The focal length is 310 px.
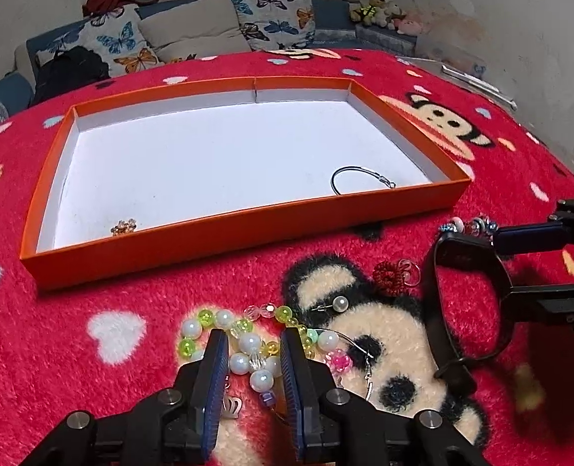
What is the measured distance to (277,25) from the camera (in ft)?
5.275

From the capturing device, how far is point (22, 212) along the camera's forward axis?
0.561ft

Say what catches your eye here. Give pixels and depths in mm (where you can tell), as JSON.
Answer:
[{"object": "pink flower bead", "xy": [339, 361], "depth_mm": 127}, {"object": "orange tray", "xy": [239, 226], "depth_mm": 151}, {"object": "black band", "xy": [438, 298]}, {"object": "red knot charm", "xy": [390, 274], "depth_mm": 152}, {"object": "silver hoop", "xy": [360, 178]}]

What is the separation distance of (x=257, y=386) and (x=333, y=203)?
3.90 inches

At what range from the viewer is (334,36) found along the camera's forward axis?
6.429ft

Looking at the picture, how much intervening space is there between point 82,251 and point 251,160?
13.9 cm

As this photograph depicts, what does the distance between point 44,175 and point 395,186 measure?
0.823 feet

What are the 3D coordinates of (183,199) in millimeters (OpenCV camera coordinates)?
(-65, -22, 188)

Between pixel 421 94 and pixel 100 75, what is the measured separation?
4.127 ft

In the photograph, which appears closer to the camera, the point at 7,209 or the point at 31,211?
the point at 31,211

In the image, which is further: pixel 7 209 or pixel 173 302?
pixel 7 209

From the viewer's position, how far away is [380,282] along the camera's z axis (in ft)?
0.498

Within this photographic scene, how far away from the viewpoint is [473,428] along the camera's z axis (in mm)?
109

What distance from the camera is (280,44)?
1662 millimetres

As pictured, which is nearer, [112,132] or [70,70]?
[112,132]

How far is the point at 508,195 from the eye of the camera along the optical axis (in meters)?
0.257

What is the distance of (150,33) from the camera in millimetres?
1284

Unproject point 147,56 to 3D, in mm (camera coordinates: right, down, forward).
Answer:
(-690, -939, 1292)
